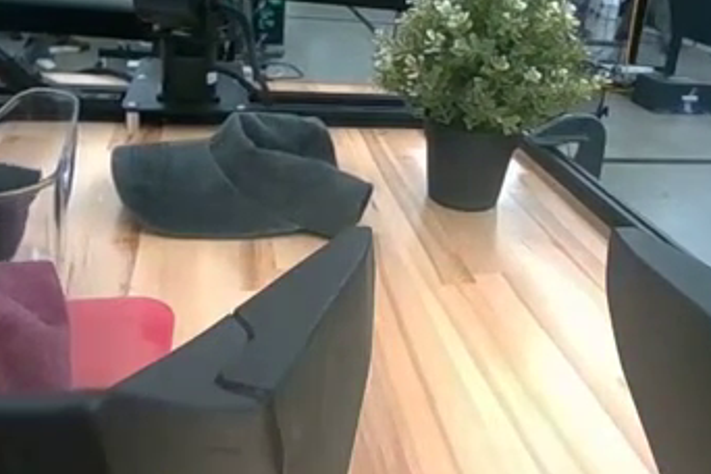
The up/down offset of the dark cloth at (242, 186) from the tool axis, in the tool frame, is 0.16 m down.
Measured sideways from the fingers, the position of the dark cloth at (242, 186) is 0.16 m left.
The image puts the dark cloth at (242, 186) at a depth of 0.52 m.
